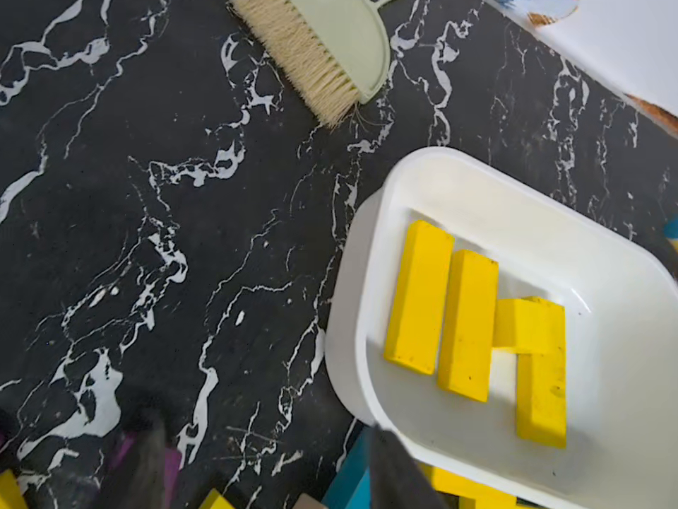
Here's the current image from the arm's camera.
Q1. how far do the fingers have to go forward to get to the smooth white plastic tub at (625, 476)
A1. 0.130 metres

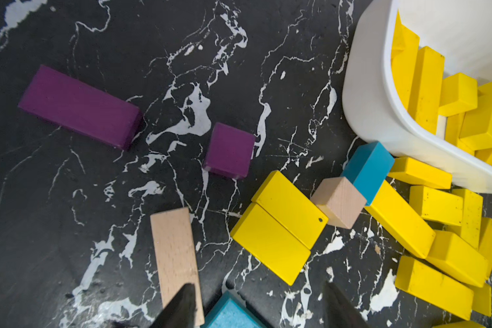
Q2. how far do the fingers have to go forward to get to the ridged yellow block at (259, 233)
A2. 0.065 metres

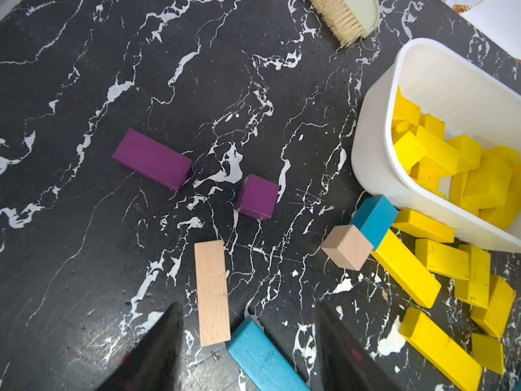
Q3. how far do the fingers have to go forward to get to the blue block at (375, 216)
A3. 0.120 metres

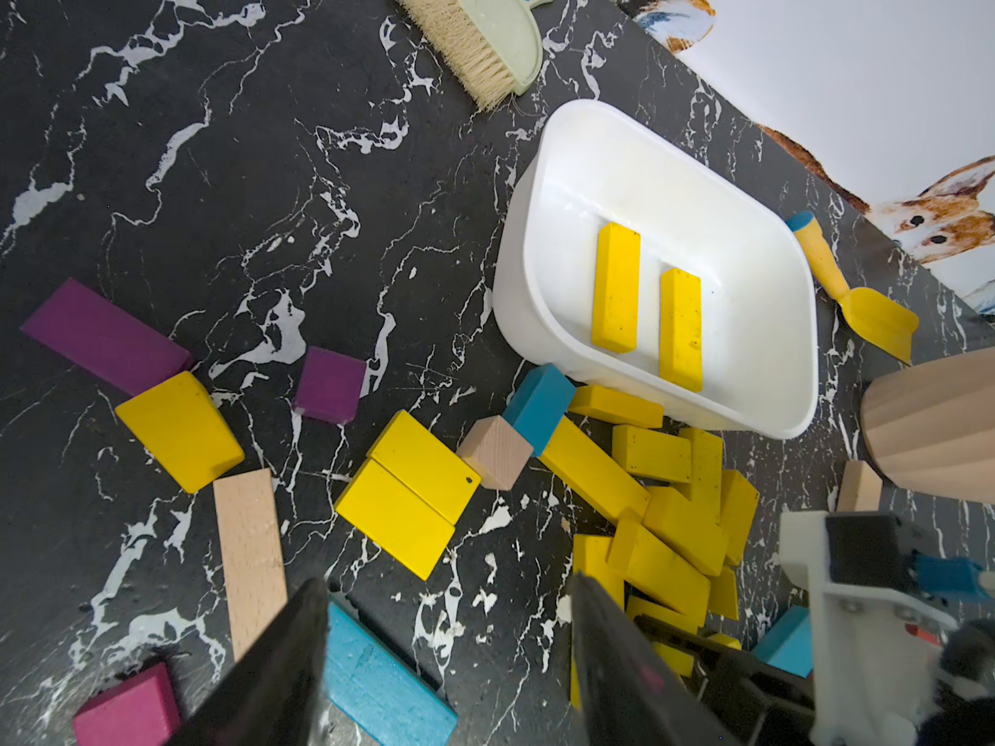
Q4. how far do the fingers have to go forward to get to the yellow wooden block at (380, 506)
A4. 0.101 metres

